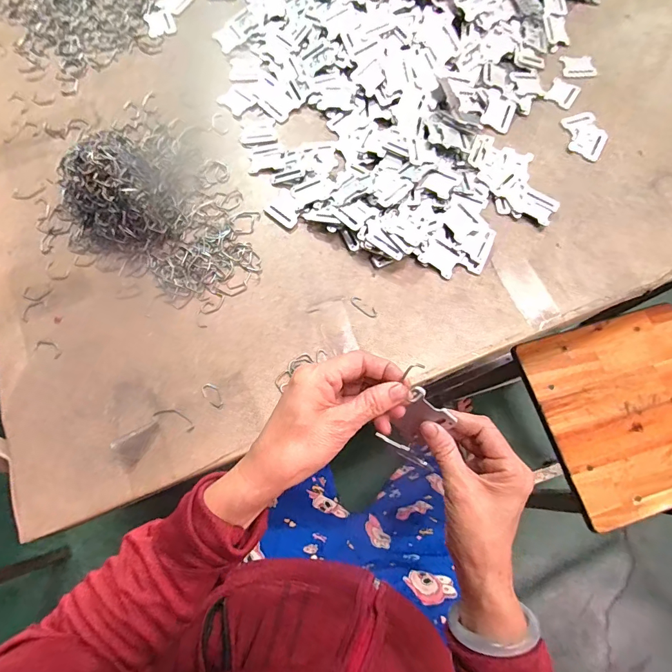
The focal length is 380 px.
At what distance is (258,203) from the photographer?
1.728 ft

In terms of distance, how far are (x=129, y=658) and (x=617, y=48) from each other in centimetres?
98.0

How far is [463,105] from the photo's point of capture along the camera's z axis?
568mm

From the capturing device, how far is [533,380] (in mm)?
610

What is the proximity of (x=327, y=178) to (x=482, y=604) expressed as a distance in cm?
49.2

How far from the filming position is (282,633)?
327 millimetres

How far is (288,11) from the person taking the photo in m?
0.609

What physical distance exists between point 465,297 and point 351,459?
0.705 meters

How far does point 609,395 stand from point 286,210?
0.571m

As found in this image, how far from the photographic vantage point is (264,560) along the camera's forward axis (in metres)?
0.436

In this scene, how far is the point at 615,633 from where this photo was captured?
1025 mm

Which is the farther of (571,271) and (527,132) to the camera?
(527,132)

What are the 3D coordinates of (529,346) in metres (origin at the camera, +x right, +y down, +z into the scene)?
(0.322, 0.018, 0.634)

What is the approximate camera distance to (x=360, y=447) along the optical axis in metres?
1.060

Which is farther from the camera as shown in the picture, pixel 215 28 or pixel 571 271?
pixel 215 28

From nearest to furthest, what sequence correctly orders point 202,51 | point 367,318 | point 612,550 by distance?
point 367,318, point 202,51, point 612,550

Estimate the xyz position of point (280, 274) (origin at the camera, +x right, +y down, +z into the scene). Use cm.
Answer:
(-7.2, -8.0, 49.6)

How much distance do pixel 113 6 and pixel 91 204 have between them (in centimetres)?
43.2

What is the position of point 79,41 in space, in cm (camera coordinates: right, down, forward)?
(-41.4, -47.5, 61.6)

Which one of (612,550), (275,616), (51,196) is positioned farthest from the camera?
(612,550)

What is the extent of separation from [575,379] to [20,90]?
3.194 ft

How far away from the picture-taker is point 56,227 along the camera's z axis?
0.512 metres

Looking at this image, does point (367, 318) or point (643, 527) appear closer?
point (367, 318)
